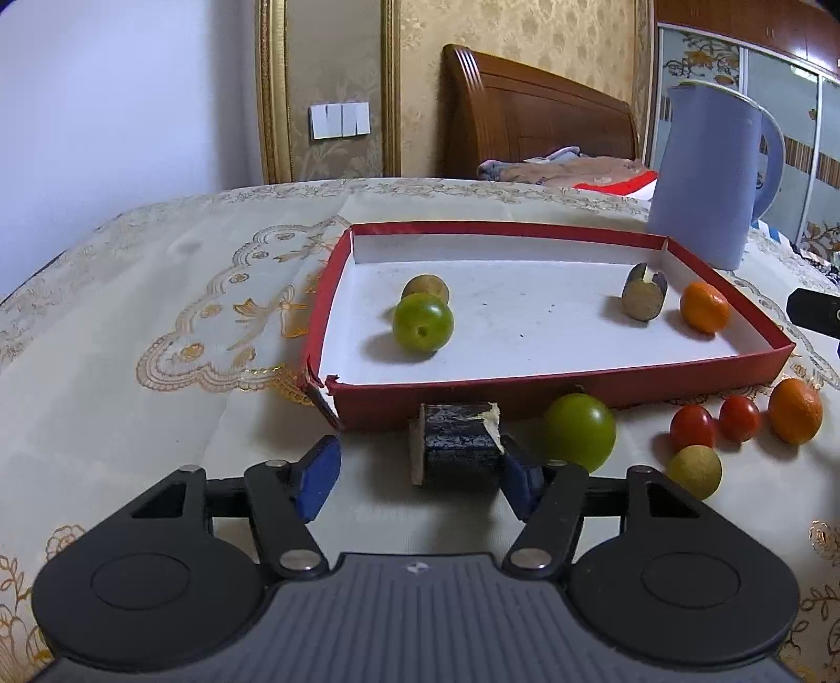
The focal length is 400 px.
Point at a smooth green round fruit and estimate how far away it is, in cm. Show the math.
Pixel: (424, 323)
Opposite edges: (392, 323), (453, 323)
Apparent size = 453 − 392 = 61 px
Physical size ≈ 3.3 cm
Depth = focal length × physical size / apparent size = 400 × 3.3 / 61 = 21.6 cm
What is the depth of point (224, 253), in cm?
35.9
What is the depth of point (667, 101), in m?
2.387
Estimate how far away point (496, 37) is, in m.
1.102
